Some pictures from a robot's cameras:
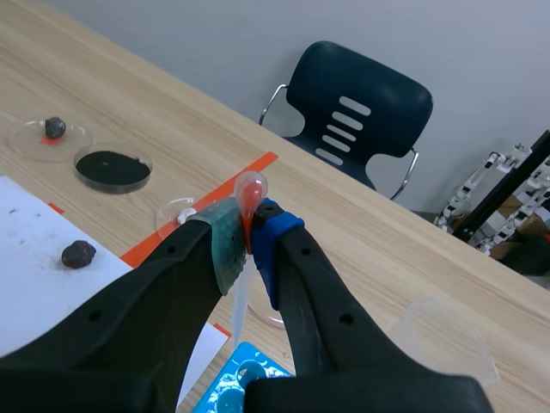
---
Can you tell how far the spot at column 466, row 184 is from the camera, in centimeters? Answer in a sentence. I'd say 160.0 cm.
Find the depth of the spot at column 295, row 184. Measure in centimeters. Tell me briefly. Roughly 52.5 cm from the viewpoint.
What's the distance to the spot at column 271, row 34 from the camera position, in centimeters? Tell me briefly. Somewhere near 114.0 cm.
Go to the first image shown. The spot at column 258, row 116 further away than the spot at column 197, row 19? yes
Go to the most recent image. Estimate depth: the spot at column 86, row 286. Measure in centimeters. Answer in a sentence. I'd say 29.8 cm.
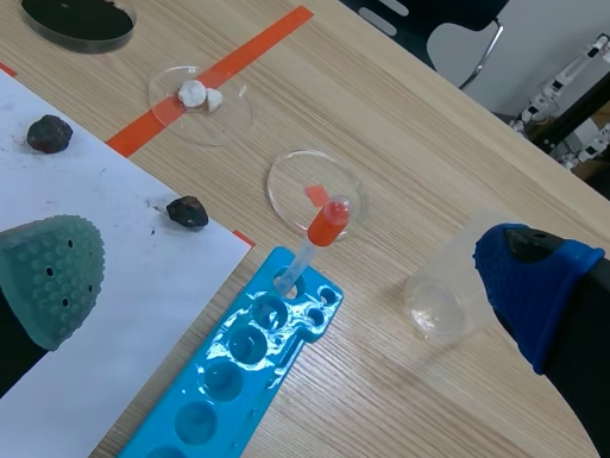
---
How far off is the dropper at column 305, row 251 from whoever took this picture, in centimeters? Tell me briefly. Maybe 21.9 cm.
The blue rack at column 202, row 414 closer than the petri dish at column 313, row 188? yes
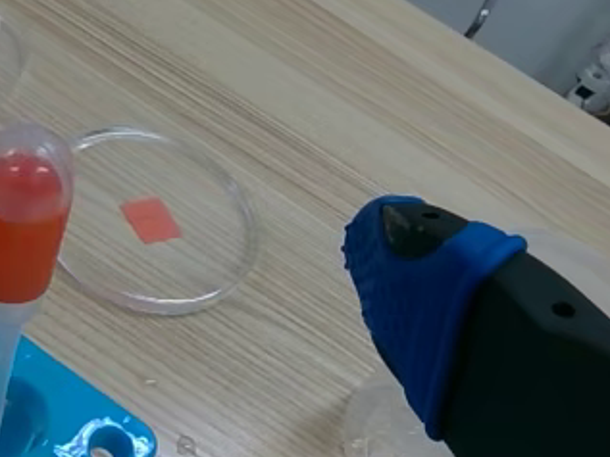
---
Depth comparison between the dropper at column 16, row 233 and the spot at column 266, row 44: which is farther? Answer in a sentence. My answer is the spot at column 266, row 44.
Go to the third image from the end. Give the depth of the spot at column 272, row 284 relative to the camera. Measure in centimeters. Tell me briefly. Roughly 10.7 cm from the viewpoint.
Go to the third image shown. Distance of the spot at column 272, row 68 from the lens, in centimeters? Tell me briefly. Depth: 40.6 cm.
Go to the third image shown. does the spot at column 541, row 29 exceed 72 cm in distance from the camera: yes
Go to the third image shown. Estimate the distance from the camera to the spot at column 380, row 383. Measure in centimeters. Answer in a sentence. It's 27.8 cm away.
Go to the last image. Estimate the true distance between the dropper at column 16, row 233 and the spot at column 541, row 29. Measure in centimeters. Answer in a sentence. I'd say 175.2 cm.
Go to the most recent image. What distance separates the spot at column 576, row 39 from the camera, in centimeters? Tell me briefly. Looks like 172.6 cm.
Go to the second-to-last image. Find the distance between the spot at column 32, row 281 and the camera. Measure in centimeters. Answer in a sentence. I'd estimate 9.3 cm.
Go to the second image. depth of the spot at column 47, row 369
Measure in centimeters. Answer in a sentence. The camera is 26.4 cm from the spot at column 47, row 369.
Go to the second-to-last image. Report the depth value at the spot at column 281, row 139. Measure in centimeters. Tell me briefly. Roughly 42.4 cm from the viewpoint.
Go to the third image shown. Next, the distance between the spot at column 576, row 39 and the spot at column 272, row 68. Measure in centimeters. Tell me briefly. ~149.5 cm
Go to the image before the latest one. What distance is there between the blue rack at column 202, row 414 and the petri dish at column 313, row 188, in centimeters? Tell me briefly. approx 23.3 cm
